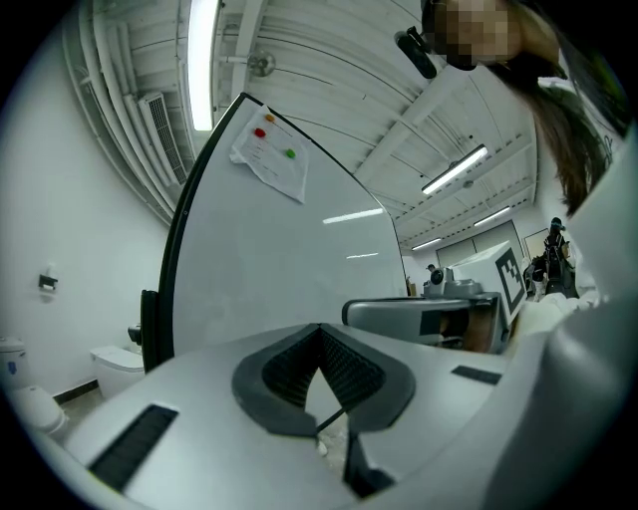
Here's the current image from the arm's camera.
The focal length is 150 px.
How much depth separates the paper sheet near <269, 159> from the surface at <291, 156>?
6.3 centimetres
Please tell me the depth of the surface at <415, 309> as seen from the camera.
9.8 centimetres
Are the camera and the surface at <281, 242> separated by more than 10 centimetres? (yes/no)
Yes
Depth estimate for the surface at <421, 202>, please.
278.8 centimetres
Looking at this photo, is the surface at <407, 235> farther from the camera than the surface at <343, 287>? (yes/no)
Yes
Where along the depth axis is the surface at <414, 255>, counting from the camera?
475.3 centimetres
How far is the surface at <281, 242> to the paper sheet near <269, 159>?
21.0 centimetres
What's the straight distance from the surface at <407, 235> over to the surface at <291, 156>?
480.0 centimetres
